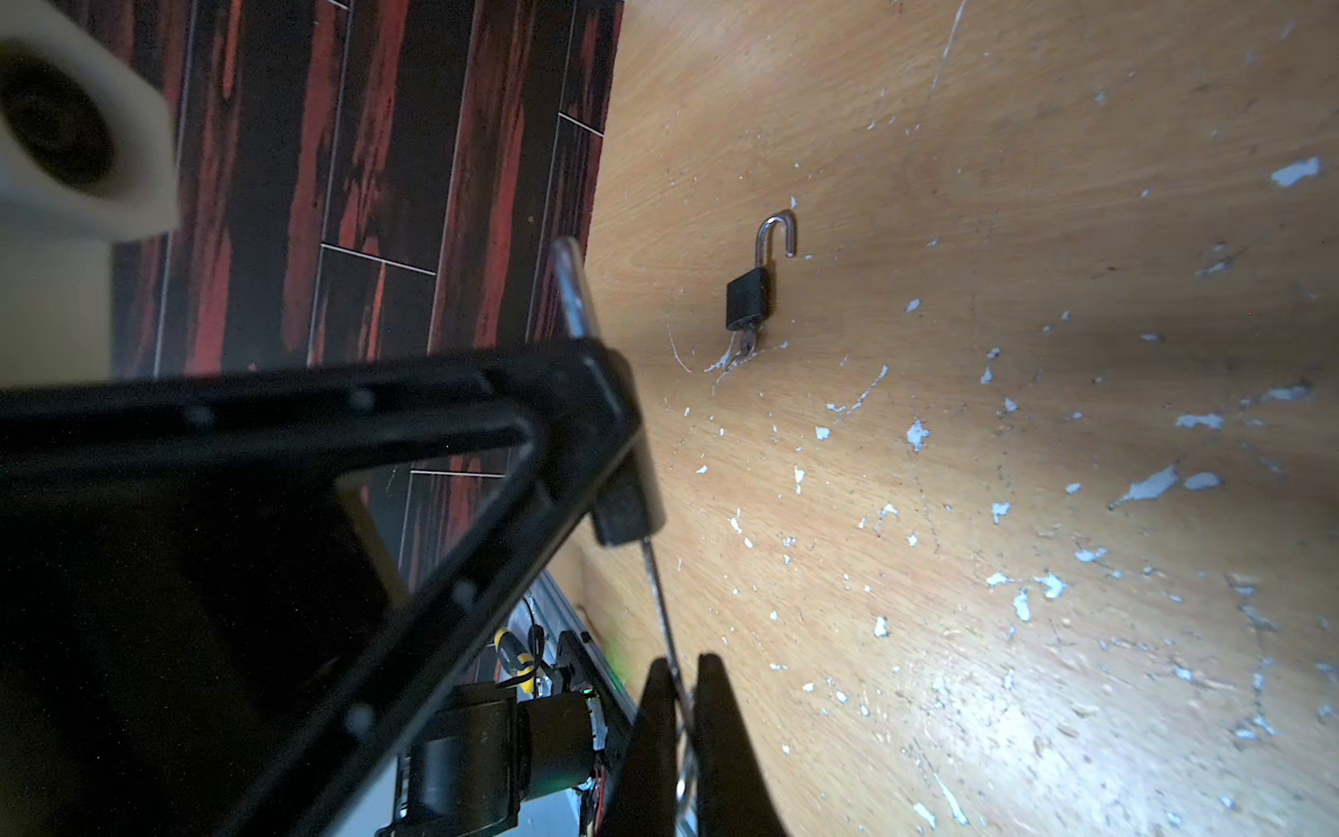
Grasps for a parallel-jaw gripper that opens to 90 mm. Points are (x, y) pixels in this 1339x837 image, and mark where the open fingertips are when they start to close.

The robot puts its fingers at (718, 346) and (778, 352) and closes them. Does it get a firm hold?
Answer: No

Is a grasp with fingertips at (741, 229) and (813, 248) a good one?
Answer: No

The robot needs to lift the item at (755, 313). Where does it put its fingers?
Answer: [[716, 309], [795, 301]]

